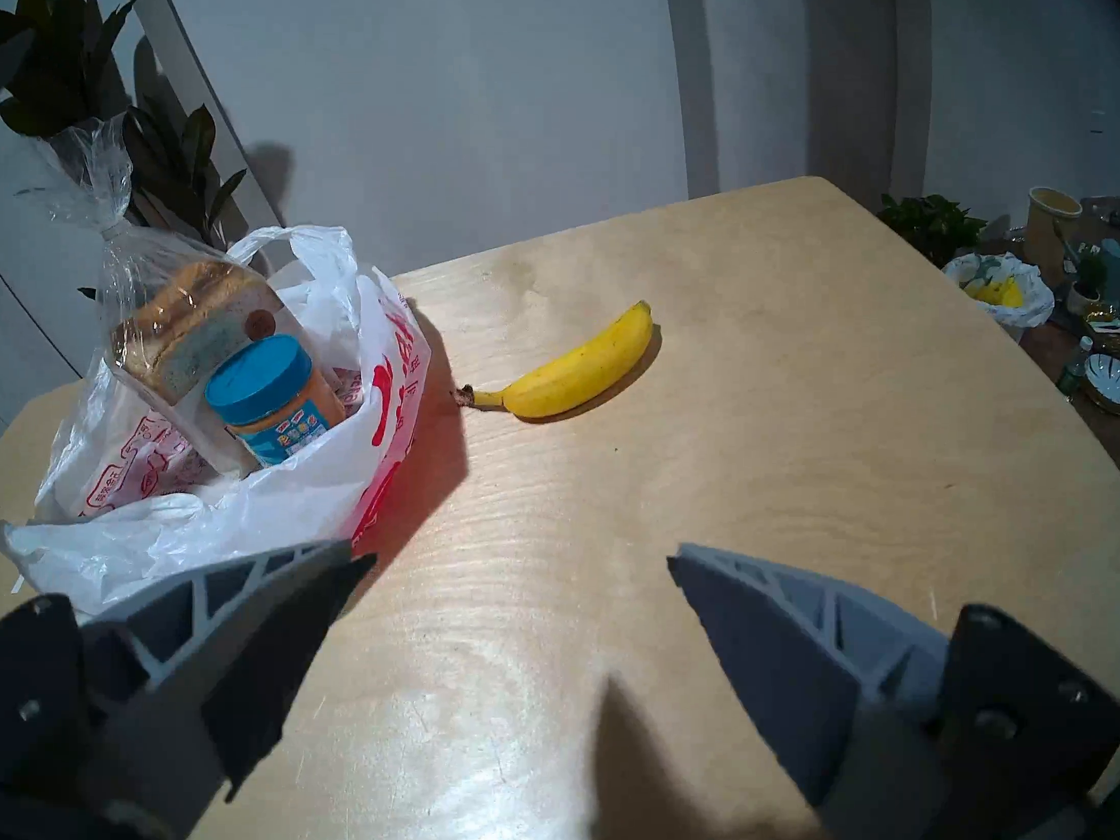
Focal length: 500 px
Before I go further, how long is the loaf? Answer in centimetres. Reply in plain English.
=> That's around 11.4 centimetres.
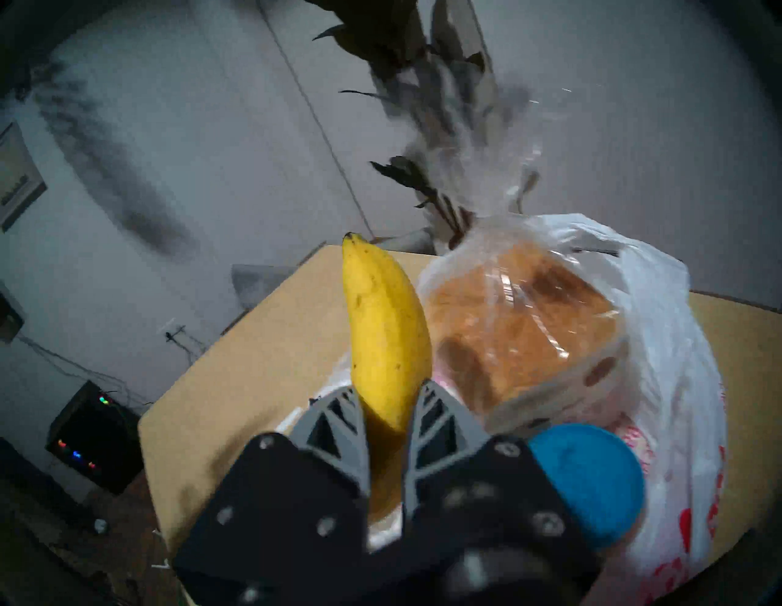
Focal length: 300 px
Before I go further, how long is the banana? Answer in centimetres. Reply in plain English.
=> That's around 7.6 centimetres.
